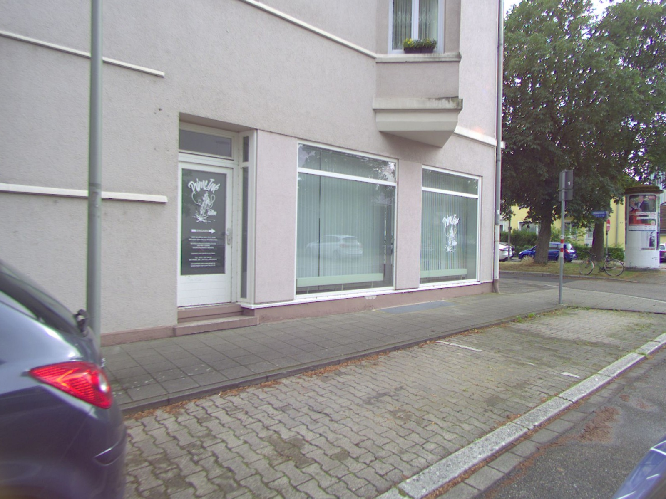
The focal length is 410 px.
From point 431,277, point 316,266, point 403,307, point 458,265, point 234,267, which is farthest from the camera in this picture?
point 458,265

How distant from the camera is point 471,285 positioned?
34.2ft

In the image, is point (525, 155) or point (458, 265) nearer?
point (458, 265)

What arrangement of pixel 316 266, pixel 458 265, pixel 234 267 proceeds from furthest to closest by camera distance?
pixel 458 265
pixel 316 266
pixel 234 267

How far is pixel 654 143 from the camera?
2241 cm

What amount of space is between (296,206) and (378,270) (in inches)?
98.8

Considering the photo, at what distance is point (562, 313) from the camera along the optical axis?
8.37m

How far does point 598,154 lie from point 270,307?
22415 millimetres

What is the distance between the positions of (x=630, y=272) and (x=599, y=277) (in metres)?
2.00

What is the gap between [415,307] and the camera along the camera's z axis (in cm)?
837

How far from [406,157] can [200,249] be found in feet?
15.2

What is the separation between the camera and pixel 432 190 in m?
9.40

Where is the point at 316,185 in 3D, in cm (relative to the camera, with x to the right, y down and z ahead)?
(-31, -114, 760)

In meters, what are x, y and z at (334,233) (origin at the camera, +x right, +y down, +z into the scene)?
(0.03, -0.30, 7.96)

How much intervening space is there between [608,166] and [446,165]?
16.1 meters

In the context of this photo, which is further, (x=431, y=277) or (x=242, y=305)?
(x=431, y=277)

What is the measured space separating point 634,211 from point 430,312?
18.2 meters

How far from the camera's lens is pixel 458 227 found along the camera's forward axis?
10677 mm

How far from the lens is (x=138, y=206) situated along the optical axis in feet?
17.4

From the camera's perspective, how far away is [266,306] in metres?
6.57

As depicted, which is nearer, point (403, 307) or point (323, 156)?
point (323, 156)

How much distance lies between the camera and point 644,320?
7920 millimetres

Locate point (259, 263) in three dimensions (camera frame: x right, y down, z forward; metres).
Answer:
(-1.17, 0.22, 6.50)
